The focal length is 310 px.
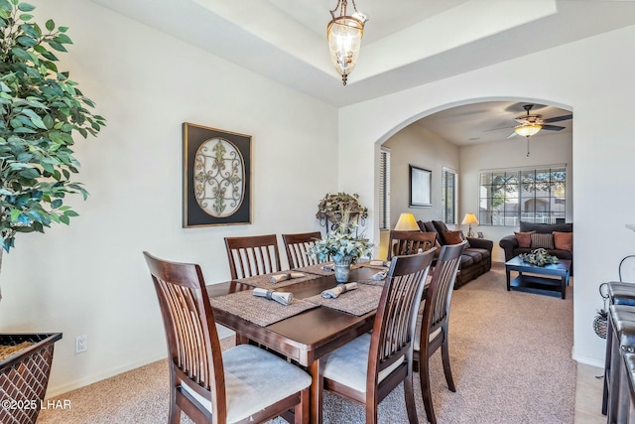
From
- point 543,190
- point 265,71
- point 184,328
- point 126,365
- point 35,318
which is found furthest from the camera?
point 543,190

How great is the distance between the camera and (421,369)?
185 cm

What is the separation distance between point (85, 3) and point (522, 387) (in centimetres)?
406

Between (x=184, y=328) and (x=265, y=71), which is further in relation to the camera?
(x=265, y=71)

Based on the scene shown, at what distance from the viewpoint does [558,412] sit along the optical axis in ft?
6.32

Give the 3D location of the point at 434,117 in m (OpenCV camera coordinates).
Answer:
(2.03, -1.64, 5.45)

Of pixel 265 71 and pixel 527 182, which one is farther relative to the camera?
pixel 527 182

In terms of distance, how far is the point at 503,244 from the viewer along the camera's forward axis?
597cm

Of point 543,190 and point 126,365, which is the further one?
point 543,190

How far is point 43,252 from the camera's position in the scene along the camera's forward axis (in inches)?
79.7

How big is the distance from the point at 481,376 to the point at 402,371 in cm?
110

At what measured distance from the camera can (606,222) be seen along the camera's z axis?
2.51 m

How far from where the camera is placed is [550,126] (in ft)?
15.5

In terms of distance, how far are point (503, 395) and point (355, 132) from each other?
322 cm

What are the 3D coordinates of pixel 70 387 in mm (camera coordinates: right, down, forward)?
(-1686, 1201, 2141)

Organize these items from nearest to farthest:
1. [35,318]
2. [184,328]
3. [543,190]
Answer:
[184,328]
[35,318]
[543,190]

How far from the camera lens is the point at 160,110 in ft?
8.45

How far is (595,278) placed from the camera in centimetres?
258

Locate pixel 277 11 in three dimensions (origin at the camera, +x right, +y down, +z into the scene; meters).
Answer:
(-0.35, -1.75, 2.74)

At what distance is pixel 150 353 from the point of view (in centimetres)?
256

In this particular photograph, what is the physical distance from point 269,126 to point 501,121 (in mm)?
4538

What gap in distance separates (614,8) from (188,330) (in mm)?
3417

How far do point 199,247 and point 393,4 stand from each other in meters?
2.74
